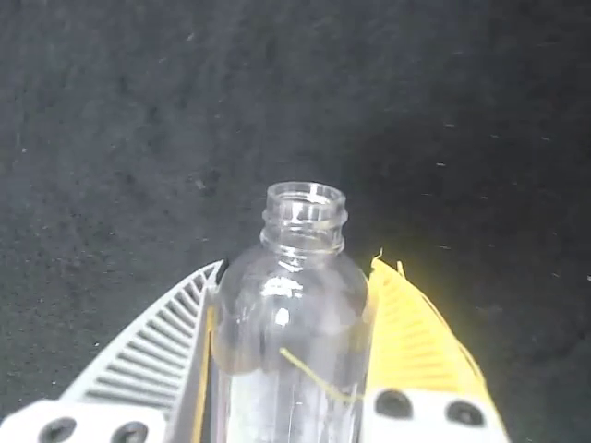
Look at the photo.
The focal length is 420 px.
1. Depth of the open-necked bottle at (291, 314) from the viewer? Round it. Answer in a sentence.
The open-necked bottle at (291, 314) sits about 10 cm away.
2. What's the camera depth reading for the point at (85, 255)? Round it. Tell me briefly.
Looks like 16 cm.
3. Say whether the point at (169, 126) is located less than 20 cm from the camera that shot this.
yes
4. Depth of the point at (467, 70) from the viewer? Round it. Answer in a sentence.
The depth is 13 cm.
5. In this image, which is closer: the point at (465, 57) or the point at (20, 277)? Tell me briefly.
The point at (465, 57), I think.
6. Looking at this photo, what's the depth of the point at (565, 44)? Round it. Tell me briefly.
Estimated at 13 cm.
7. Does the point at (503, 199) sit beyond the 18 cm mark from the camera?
no
